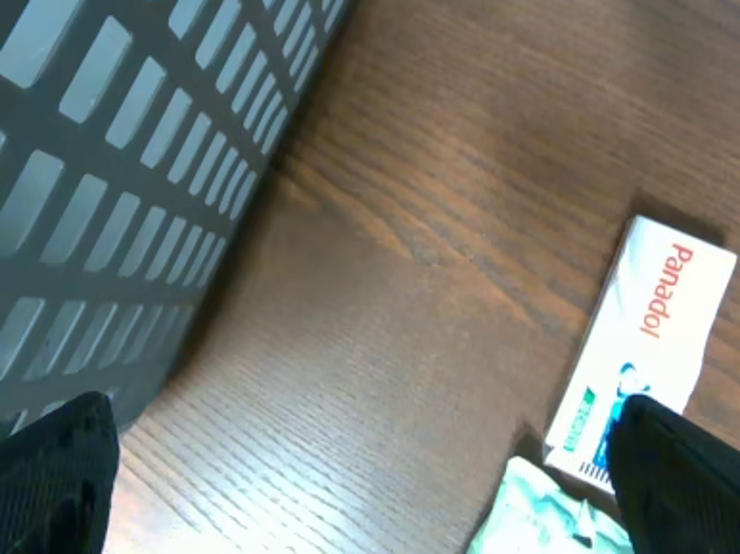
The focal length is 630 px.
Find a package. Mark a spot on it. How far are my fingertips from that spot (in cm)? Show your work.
Where the fingertips would meet: at (351, 430), depth ~ 9.5 cm
Package: at (645, 344), depth ~ 29.6 cm
Forward = object depth - fingertip depth = 29.6 - 9.5 = 20.1 cm
Right of the fingertips ~ 13.8 cm
Down from the fingertips ~ 3.0 cm
Total distance = sqrt(forward**2 + right**2 + down**2) = sqrt(20.1**2 + 13.8**2 + 3.0**2) = 24.6 cm
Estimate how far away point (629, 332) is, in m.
0.298
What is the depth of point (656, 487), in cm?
8.1
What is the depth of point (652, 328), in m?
0.297
